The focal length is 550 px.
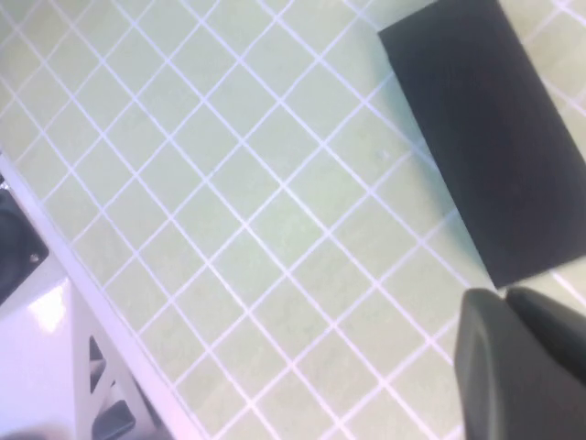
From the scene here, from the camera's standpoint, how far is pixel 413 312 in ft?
1.139

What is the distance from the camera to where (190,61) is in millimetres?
420

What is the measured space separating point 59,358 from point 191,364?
0.119 metres

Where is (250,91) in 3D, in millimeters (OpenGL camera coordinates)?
(-29, 101, -402)

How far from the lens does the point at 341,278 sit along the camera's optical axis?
369 mm

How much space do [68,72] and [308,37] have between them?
202 mm

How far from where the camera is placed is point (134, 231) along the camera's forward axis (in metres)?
0.419

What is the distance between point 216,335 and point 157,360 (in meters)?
0.050

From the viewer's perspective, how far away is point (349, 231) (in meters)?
0.373

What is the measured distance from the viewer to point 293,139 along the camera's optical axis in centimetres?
38.7

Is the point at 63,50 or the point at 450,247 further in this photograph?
the point at 63,50

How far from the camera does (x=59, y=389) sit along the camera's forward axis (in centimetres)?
43.3

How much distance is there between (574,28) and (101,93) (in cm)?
33.5

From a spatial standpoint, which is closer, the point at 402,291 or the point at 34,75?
the point at 402,291

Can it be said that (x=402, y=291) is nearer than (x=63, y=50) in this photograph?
Yes

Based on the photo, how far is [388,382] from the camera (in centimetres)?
34.6

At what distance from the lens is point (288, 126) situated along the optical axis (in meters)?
0.389

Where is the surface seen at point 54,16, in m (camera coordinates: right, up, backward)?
(-0.195, 0.178, -0.461)

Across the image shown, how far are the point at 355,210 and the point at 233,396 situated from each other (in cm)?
15.1

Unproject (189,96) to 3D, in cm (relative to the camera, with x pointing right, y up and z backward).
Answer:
(-7.6, 10.1, -41.7)

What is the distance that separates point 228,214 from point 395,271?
125mm
